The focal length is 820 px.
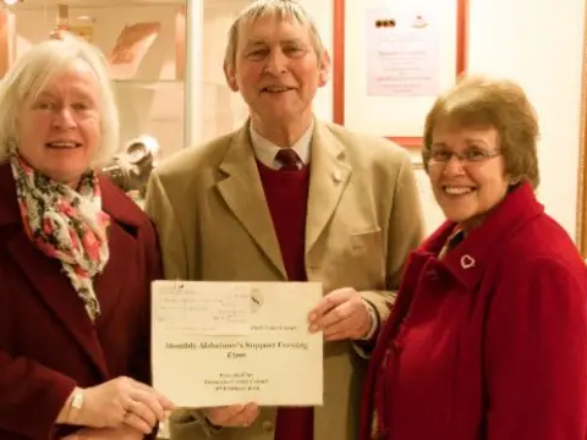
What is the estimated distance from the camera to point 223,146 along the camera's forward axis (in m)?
1.87

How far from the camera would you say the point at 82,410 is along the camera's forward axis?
1464mm

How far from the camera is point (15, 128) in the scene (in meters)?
1.56

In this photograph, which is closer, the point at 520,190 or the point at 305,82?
the point at 520,190

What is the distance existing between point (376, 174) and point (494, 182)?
1.30 feet

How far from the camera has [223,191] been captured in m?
1.78

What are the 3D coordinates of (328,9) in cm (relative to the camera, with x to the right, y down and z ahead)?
(13, -78, 303)

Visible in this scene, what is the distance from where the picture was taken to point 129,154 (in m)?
2.70

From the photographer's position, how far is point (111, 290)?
5.26 ft

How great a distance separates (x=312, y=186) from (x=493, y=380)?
59 centimetres

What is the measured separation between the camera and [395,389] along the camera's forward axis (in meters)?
1.56

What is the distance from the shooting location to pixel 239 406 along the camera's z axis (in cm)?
161

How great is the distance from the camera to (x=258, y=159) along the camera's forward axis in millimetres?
1844

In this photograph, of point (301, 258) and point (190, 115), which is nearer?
point (301, 258)

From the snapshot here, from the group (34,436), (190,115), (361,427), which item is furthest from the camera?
(190,115)

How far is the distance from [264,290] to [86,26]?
5.26 feet

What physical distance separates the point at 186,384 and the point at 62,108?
0.58 metres

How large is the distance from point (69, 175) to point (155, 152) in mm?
1149

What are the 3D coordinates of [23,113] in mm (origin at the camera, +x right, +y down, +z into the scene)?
(-514, -204, 1549)

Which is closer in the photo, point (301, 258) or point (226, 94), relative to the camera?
point (301, 258)

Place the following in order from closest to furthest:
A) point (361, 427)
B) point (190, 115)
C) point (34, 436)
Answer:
1. point (34, 436)
2. point (361, 427)
3. point (190, 115)

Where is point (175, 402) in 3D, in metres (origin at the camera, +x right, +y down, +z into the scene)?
(-0.23, 0.35, 1.56)

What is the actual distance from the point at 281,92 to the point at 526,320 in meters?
0.73
